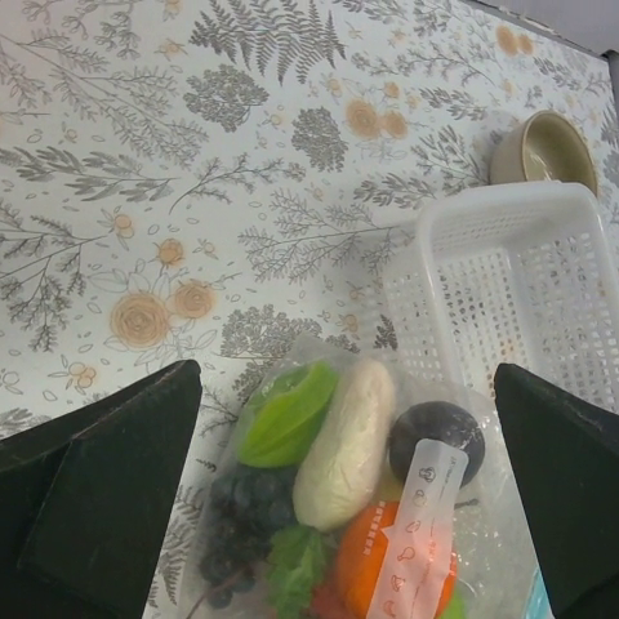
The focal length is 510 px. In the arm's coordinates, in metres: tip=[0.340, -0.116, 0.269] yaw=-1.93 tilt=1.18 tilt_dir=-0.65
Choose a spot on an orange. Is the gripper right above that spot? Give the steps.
Orange: at (356, 566)
Where the gripper would land: (144, 401)
Gap right in the image ≈ 0.099 m
Gap up in the image ≈ -0.095 m
Image right, in the arm's axes = (cos(yaw), sin(yaw)) = (cos(-1.93), sin(-1.93)) = (-0.352, -0.936)
Image up, in the arm's axes = (-sin(yaw), cos(yaw)) = (0.936, -0.352)
Move = gap right × image right + gap up × image up = 0.099 × (-0.352, -0.936) + (-0.095) × (0.936, -0.352) = (-0.124, -0.059) m
New position = tip + move = (0.340, -0.116) + (-0.124, -0.059) = (0.216, -0.175) m
Distance to move = √((-0.124)² + (-0.059)²) = 0.137 m
Lined up (within 0.02 m)? 0.137 ≥ 0.02, so no
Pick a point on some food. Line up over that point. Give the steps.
Food: at (339, 471)
Where the gripper would land: (144, 401)
Gap right in the image ≈ 0.100 m
Gap up in the image ≈ -0.044 m
Image right, in the arm's axes = (cos(yaw), sin(yaw)) = (cos(-1.93), sin(-1.93)) = (-0.352, -0.936)
Image up, in the arm's axes = (-sin(yaw), cos(yaw)) = (0.936, -0.352)
Move = gap right × image right + gap up × image up = 0.100 × (-0.352, -0.936) + (-0.044) × (0.936, -0.352) = (-0.076, -0.078) m
New position = tip + move = (0.340, -0.116) + (-0.076, -0.078) = (0.264, -0.194) m
Distance to move = √((-0.076)² + (-0.078)²) = 0.109 m
Lined up already (within 0.02 m)? 0.109 ≥ 0.02, so no
